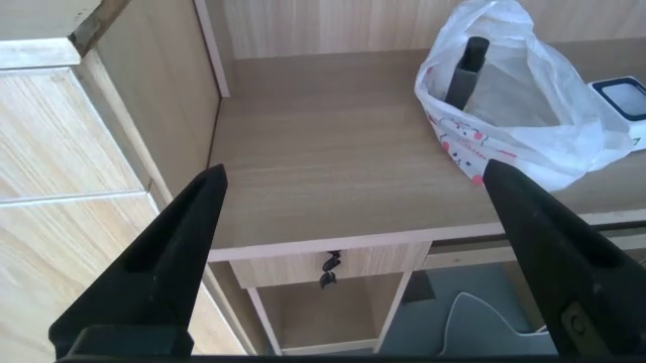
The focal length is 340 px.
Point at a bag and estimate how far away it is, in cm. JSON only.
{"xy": [561, 144], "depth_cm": 39.1}
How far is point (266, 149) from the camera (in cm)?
53.0
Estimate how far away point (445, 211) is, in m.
0.452
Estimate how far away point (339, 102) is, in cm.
60.9
